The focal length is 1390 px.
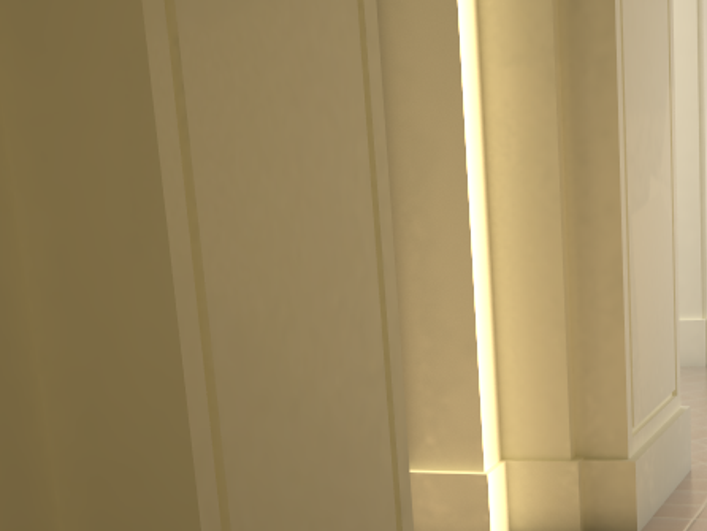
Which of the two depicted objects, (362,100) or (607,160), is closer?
(362,100)

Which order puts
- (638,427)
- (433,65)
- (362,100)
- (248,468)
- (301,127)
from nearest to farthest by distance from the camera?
(248,468) → (301,127) → (362,100) → (433,65) → (638,427)

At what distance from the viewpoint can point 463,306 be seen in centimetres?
756

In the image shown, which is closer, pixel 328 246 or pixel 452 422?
pixel 328 246

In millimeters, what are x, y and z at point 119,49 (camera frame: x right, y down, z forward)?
(-562, -507, 3453)

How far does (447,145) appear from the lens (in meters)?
7.49

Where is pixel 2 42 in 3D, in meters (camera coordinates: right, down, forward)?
(-0.88, -0.55, 3.59)

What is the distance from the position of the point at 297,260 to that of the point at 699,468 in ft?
18.5

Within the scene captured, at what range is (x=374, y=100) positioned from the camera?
464cm

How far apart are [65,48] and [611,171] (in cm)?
454

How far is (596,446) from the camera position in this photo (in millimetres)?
7747

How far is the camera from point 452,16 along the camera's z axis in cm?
741

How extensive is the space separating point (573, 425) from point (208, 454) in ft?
14.8

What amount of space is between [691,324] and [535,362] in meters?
5.30

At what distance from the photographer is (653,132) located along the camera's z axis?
8259 mm

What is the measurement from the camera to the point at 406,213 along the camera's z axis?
7635 millimetres

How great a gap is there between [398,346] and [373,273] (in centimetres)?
31

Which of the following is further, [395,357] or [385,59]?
[385,59]

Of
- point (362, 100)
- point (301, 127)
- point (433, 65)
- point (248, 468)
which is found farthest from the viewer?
point (433, 65)

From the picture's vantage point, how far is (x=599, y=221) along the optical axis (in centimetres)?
761

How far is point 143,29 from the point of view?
11.2 feet

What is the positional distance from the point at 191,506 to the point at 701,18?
32.4ft

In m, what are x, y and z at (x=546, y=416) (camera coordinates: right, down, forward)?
(1.08, 0.84, 7.74)
